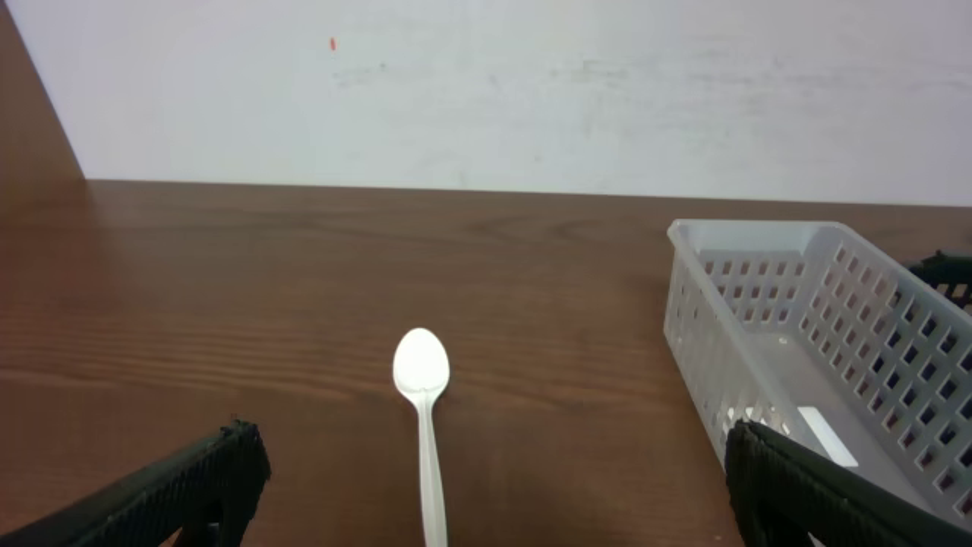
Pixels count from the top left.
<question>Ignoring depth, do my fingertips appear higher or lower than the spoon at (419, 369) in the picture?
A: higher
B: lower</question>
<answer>B</answer>
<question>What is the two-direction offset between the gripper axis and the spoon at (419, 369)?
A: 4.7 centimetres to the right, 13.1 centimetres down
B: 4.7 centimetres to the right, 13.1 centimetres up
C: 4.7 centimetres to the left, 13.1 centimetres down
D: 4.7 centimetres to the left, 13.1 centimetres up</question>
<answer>C</answer>
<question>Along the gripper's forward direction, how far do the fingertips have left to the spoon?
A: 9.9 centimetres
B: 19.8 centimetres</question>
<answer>B</answer>
